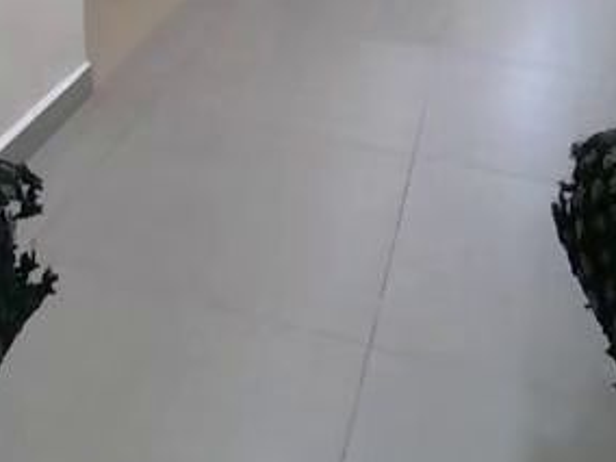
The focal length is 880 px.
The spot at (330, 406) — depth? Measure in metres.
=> I'd say 1.188 metres.
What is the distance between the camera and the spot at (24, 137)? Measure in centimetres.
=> Its depth is about 149.6 centimetres.
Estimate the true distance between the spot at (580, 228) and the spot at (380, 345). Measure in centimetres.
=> Best guess: 119.4 centimetres.
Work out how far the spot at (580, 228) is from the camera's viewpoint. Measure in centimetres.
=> Approximately 10.7 centimetres.
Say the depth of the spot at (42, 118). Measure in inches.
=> Its depth is about 60.7 inches.
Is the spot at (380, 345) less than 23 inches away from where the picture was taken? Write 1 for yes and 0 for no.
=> 0
